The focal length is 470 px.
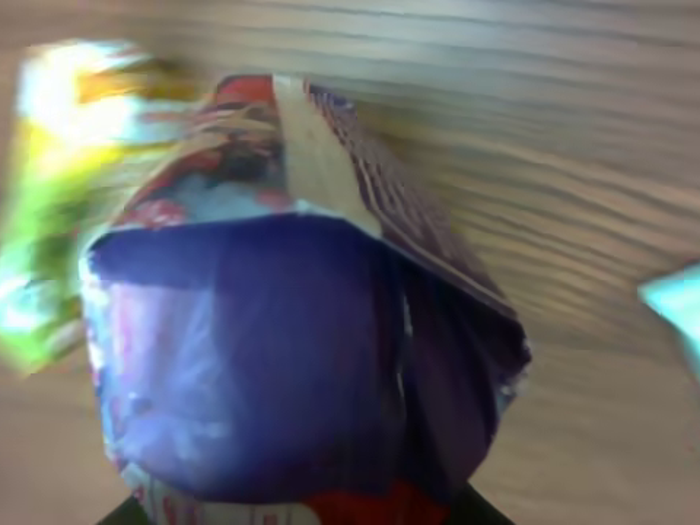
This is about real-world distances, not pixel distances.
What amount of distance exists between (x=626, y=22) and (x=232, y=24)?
0.496ft

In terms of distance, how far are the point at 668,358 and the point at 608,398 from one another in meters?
0.031

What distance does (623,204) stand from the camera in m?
0.202

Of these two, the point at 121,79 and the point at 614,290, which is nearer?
the point at 121,79

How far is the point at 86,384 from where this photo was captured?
0.260 metres

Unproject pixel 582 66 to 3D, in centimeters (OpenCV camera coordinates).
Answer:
(8.8, -7.5, 18.8)

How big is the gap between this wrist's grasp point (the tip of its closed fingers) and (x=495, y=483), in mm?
193

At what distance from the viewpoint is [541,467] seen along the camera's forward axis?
244 millimetres

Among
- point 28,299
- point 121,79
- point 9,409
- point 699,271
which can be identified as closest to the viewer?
point 121,79

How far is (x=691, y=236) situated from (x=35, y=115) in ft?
0.842

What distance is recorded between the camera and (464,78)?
7.58 inches

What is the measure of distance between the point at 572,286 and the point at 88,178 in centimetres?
20.3

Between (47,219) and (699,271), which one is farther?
(699,271)

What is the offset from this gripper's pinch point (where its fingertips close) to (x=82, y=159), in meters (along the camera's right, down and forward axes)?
(-0.087, -0.071, 0.066)

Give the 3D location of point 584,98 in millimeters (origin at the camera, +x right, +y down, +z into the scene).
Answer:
(90, -64, 191)

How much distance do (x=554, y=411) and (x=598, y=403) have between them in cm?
1.9

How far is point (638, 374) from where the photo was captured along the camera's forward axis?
224 millimetres

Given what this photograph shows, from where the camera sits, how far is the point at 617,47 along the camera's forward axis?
0.185 m

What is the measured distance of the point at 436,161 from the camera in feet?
0.667

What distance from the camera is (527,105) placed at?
194mm

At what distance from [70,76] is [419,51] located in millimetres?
130

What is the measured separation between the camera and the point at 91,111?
15.6cm

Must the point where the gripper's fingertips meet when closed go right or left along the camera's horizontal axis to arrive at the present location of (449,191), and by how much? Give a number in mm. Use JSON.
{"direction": "right", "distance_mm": 51}

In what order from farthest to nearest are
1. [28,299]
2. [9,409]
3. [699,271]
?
1. [9,409]
2. [699,271]
3. [28,299]

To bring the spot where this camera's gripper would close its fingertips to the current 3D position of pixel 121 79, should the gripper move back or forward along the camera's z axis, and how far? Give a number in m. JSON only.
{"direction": "forward", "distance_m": 0.063}

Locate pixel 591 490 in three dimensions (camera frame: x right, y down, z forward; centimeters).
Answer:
(11.9, 11.3, 24.5)

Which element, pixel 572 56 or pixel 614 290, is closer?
pixel 572 56
